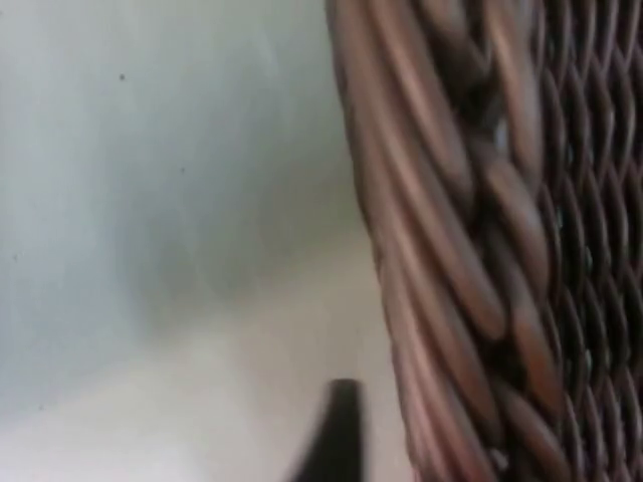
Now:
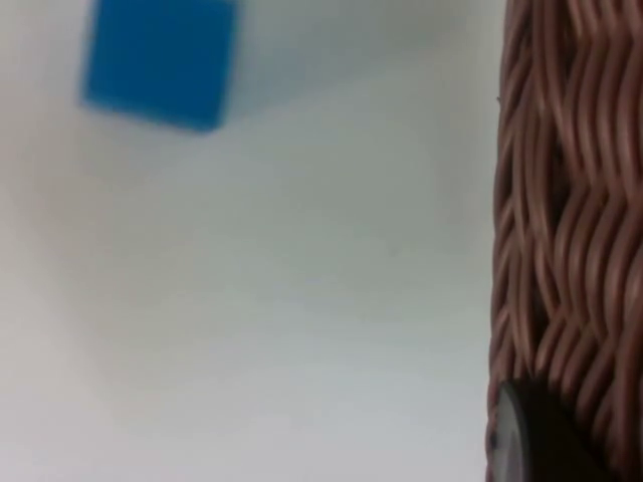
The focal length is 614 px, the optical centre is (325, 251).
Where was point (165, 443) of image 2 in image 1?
out of view
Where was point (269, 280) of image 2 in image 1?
out of view
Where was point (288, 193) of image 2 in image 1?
out of view
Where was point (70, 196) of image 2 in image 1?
out of view
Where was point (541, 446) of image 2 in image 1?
on the gripper
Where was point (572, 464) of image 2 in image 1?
on the gripper
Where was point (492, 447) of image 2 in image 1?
on the gripper
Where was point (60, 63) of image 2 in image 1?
out of view
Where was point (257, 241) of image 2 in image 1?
out of view
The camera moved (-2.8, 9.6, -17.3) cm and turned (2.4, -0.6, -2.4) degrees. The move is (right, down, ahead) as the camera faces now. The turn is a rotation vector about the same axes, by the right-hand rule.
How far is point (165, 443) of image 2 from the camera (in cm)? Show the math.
Match in image 1: out of view, so can't triangulate
Estimated depth ~ 29.2 cm
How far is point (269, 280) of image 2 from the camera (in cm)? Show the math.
Match in image 1: out of view, so can't triangulate
Estimated depth ~ 29.7 cm
